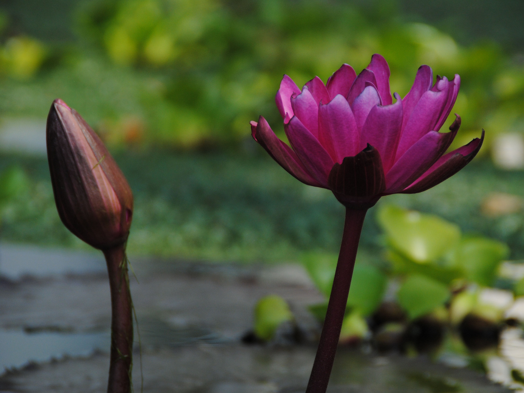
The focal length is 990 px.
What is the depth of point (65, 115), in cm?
51.0
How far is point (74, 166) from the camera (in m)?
0.51
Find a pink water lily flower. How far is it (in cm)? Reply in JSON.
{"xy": [367, 134], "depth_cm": 48.7}
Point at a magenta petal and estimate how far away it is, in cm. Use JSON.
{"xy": [446, 166], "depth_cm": 49.0}
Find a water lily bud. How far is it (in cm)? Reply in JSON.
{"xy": [86, 181], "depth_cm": 50.8}
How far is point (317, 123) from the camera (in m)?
0.50
